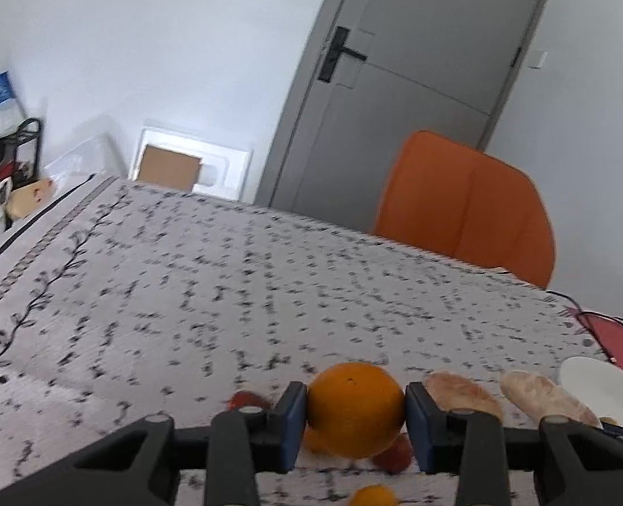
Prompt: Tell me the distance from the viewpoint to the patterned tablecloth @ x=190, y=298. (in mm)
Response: About 316 mm

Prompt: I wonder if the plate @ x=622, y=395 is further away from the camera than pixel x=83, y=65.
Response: No

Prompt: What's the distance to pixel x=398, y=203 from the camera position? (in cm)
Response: About 75.3 cm

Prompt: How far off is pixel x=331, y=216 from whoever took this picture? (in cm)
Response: About 184.1 cm

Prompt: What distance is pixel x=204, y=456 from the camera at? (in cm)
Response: About 8.8 cm

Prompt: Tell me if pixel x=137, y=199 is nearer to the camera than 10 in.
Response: No

